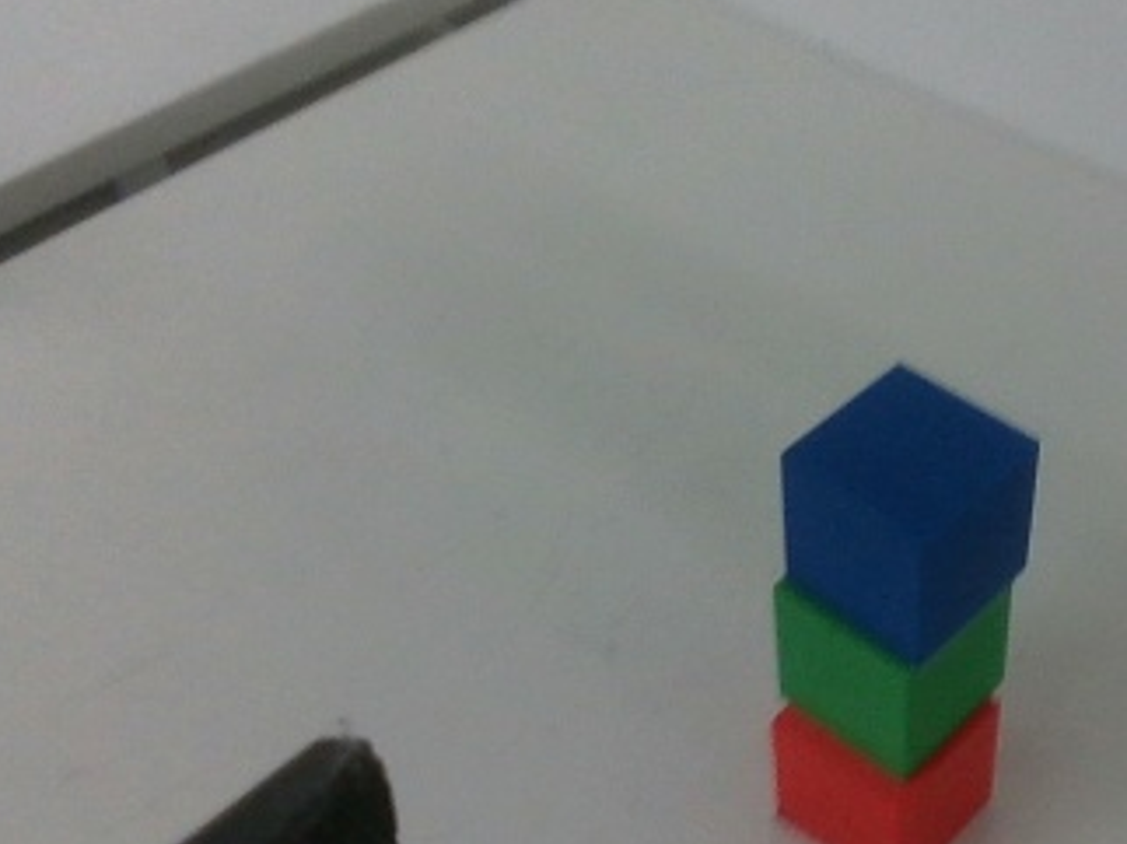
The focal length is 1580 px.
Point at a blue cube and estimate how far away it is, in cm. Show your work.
Location: (911, 474)
Endpoints: (833, 608), (976, 408)
Size in the image = sqrt((976 - 833)**2 + (608 - 408)**2) = 246 px
True size ~ 6.7 cm
Distance from the camera = focal length * true size / size in the image = 1580 * 6.7 / 246 = 43.0 cm
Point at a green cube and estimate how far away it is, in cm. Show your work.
Location: (894, 705)
Endpoints: (781, 676), (994, 686)
Size in the image = sqrt((994 - 781)**2 + (686 - 676)**2) = 213 px
True size ~ 6.3 cm
Distance from the camera = focal length * true size / size in the image = 1580 * 6.3 / 213 = 46.7 cm
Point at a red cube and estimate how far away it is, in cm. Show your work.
Location: (887, 824)
Endpoints: (780, 804), (990, 796)
Size in the image = sqrt((990 - 780)**2 + (804 - 796)**2) = 210 px
True size ~ 6.7 cm
Distance from the camera = focal length * true size / size in the image = 1580 * 6.7 / 210 = 50.4 cm
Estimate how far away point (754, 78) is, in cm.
81.8
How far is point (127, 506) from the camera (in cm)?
62.0
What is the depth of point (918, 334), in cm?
67.2
